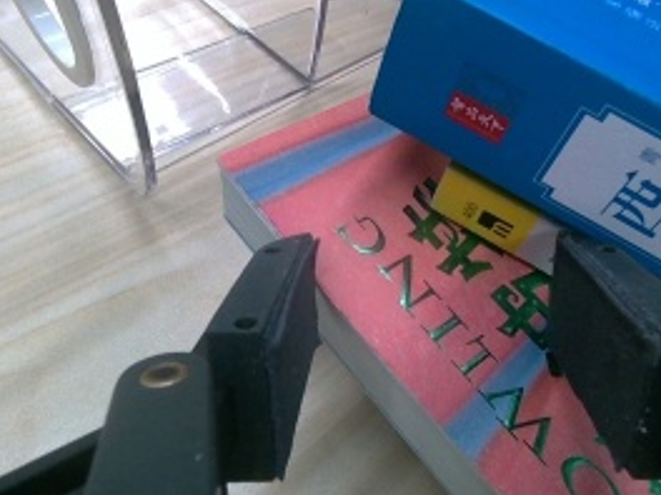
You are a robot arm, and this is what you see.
The depth of the pink book at (441, 318) is 114mm.
The distance separating the pink book at (441, 318) and the point at (194, 96) is roughly 139mm.
The distance separating the point at (43, 413) and the point at (73, 116) is roughly 101mm.
